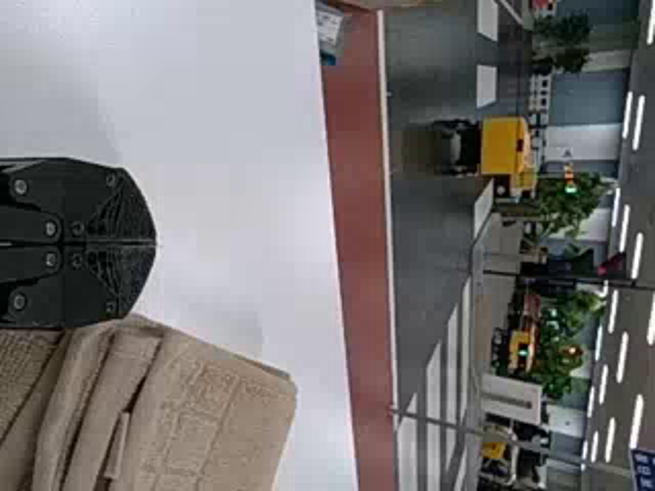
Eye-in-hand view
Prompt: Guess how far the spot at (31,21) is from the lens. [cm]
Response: Estimated at 18.4 cm.

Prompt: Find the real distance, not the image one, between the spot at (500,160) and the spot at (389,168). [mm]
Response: My estimate is 1782 mm.

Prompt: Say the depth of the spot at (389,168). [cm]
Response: Roughly 313.5 cm from the viewpoint.

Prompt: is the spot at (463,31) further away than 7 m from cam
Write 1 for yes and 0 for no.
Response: 0

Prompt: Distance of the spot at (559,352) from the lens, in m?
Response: Around 9.676 m.

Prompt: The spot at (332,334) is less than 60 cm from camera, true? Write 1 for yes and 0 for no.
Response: 1

